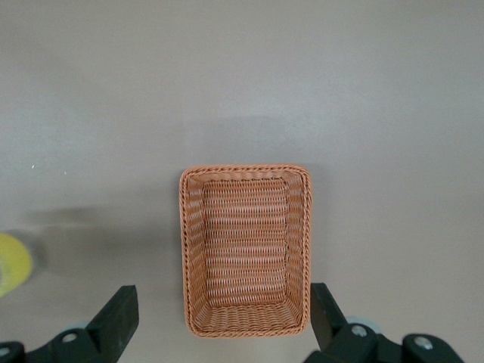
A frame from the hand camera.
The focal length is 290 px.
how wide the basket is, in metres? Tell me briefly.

Maybe 0.241 m.

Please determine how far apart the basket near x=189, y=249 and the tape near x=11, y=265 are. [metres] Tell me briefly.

Close to 0.340 m.

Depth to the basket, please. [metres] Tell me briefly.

Estimated at 0.558 m.

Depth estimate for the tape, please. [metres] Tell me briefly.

Somewhere near 0.552 m.

